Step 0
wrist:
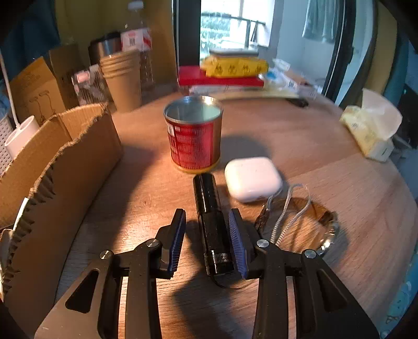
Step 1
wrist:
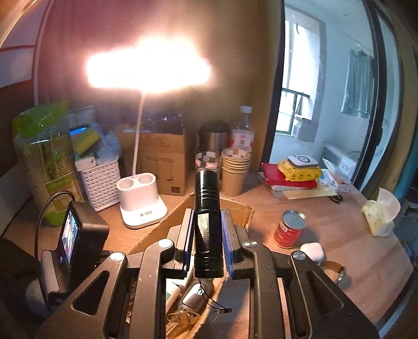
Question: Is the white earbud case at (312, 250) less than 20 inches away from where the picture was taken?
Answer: Yes.

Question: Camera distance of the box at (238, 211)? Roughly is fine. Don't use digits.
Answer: Twelve inches.

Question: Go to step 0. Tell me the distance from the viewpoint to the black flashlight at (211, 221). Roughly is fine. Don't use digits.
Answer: Four inches.

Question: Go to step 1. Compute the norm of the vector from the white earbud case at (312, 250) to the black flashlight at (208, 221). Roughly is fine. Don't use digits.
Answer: Eleven inches.

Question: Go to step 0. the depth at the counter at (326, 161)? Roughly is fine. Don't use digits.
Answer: Seven inches.

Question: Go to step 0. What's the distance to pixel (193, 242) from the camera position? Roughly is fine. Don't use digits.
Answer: Five inches.

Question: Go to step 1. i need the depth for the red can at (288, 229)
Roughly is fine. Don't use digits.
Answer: Ten inches.

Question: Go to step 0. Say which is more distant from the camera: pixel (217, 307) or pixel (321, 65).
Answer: Pixel (321, 65).

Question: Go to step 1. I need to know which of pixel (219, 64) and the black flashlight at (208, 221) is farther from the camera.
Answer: Pixel (219, 64).

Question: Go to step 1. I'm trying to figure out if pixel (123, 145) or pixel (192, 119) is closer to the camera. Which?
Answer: Pixel (123, 145).

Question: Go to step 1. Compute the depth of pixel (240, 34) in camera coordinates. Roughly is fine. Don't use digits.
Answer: Twelve inches.

